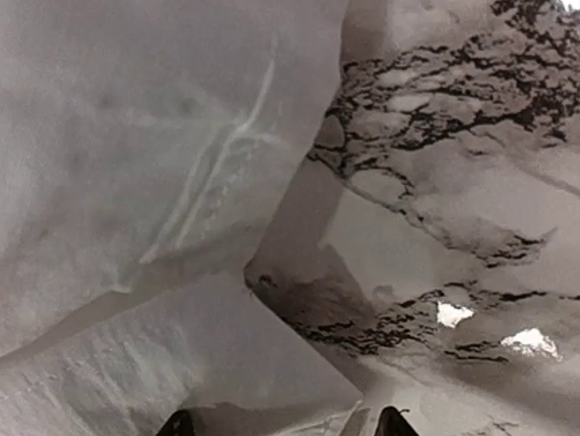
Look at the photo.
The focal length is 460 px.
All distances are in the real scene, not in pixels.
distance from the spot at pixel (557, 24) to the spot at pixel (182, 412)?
104 mm

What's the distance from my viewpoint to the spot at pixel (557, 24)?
64 mm

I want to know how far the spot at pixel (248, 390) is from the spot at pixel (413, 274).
47 mm

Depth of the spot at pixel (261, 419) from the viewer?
103 mm

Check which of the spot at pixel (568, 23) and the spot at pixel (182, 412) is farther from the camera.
the spot at pixel (182, 412)

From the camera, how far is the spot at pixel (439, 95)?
84 mm

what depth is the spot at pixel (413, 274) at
101 mm

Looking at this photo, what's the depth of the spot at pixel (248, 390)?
104 mm

